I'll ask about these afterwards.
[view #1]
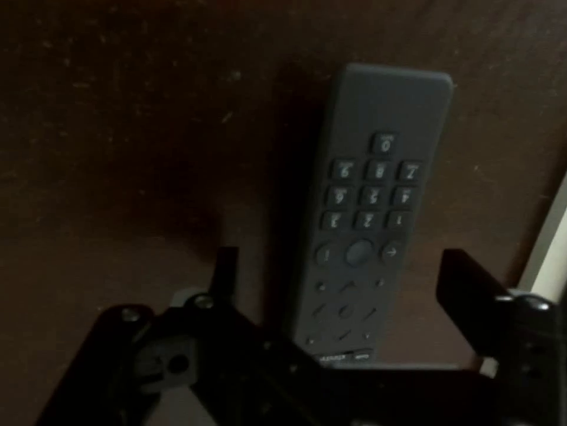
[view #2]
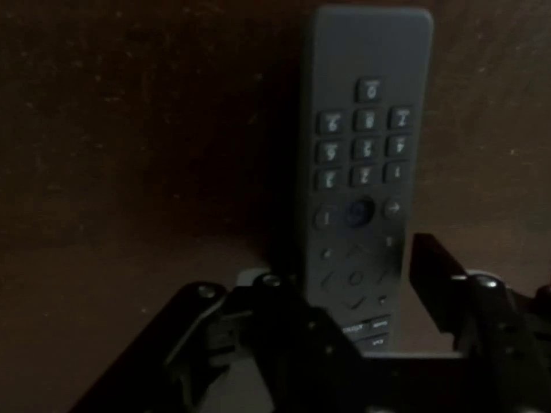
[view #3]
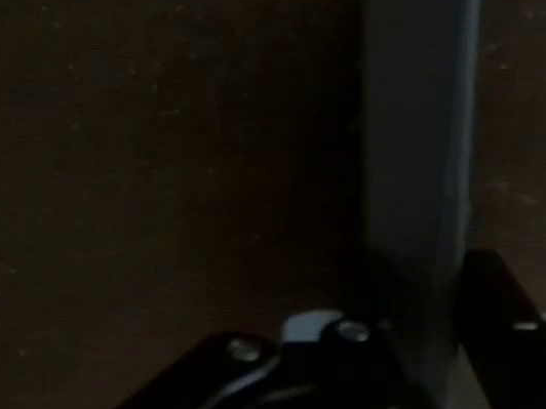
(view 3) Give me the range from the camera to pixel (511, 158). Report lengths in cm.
The distance between the lens and pixel (511, 158) is 20.3 centimetres.
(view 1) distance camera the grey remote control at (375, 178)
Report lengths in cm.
The estimated depth of the grey remote control at (375, 178) from the camera is 15.3 centimetres.
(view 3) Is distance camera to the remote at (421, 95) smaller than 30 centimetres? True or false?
true
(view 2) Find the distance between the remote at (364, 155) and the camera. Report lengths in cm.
From the lens, the remote at (364, 155) is about 14.0 centimetres away.
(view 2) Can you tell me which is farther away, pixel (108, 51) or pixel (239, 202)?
Seen from the camera, of pixel (108, 51) and pixel (239, 202) the further one is pixel (239, 202).
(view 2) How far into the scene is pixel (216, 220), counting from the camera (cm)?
Pixel (216, 220) sits 16.7 centimetres from the camera.
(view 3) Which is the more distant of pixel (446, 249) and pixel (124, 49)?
Comparing pixel (124, 49) and pixel (446, 249), the more distant object is pixel (124, 49).
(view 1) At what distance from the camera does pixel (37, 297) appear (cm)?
The scene depth at pixel (37, 297) is 15.5 centimetres.
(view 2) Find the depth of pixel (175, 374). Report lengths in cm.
By my estimate, pixel (175, 374) is 8.9 centimetres from the camera.
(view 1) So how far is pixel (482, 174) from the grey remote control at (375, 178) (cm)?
The actual distance between pixel (482, 174) and the grey remote control at (375, 178) is close to 7.9 centimetres.
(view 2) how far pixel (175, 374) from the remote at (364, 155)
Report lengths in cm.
Pixel (175, 374) and the remote at (364, 155) are 8.9 centimetres apart.
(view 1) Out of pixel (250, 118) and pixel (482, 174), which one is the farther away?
Of pixel (250, 118) and pixel (482, 174), the one with the larger depth is pixel (482, 174).
